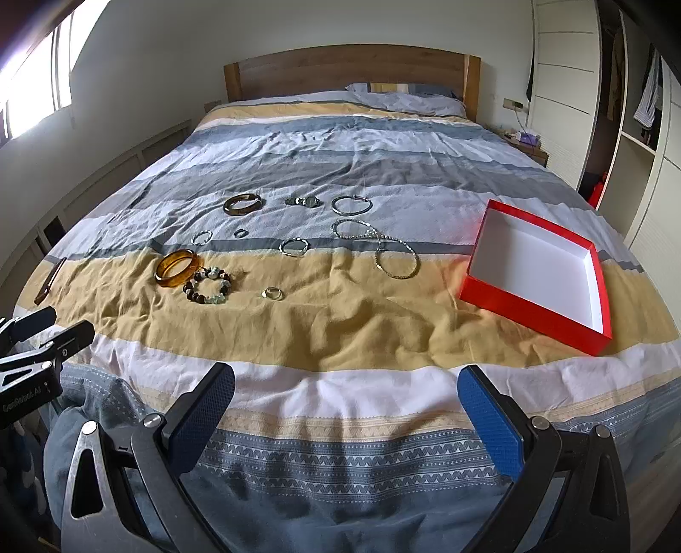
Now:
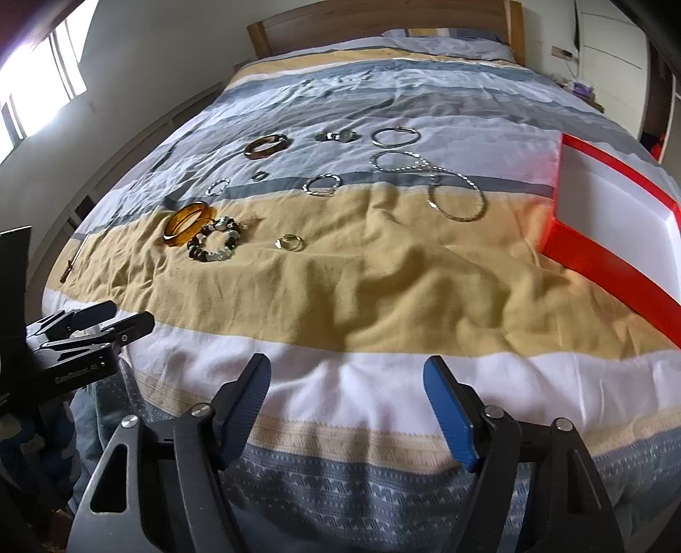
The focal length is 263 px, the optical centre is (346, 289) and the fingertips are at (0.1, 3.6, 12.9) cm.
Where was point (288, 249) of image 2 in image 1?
[272, 298]
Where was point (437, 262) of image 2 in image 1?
[381, 309]
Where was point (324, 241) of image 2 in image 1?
[299, 293]
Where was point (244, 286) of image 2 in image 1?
[242, 325]
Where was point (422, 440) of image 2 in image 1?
[378, 420]
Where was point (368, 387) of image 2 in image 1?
[338, 392]
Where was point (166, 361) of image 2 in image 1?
[177, 380]
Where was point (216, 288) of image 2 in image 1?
[217, 325]
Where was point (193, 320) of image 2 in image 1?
[197, 349]
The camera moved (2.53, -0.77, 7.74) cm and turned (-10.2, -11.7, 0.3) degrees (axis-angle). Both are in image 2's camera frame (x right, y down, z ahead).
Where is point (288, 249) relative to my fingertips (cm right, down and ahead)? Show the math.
Same point in image 1: (272, 298)
Lens distortion: small
With the camera's turn undone = (272, 298) rotated by (10.2, 11.7, -0.3) degrees = (327, 252)
Parallax in x = 327 - 288 = 39 px
Pixels from centre = 327 - 346 = -19 px
Depth = (focal length * move right - pixels from centre * move ahead) / parallax = (263 * 2.53 - (-19) * 7.74) / 39 = (665.39 - (-147.06)) / 39 = 812.45 / 39 = 20.8 cm
Right of the camera = (x - centre x) * depth / focal length = (288 - 346) * 20.8 / 263 = -4.6 cm
Down from the camera = (y - centre y) * depth / focal length = (249 - 289) * 20.8 / 263 = -3.2 cm
Offset = (right, down, depth) - fingertips = (-4.6, -3.2, 20.8) - (0.1, 3.6, 12.9) = (-4.7, -6.8, 7.9) cm
Between the fingers? no
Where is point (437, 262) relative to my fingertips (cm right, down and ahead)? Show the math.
Same point in image 1: (381, 309)
Lens distortion: small
With the camera's turn undone = (381, 309) rotated by (10.2, 11.7, -0.3) degrees = (438, 261)
Parallax in x = 438 - 437 = 1 px, too small to triangulate
Depth: about 17.3 cm
Right of the camera: about 6.3 cm
Down from the camera: about -1.9 cm
Offset = (right, down, depth) - fingertips = (6.3, -1.9, 17.3) - (0.1, 3.6, 12.9) = (6.2, -5.5, 4.4) cm
Between the fingers? no
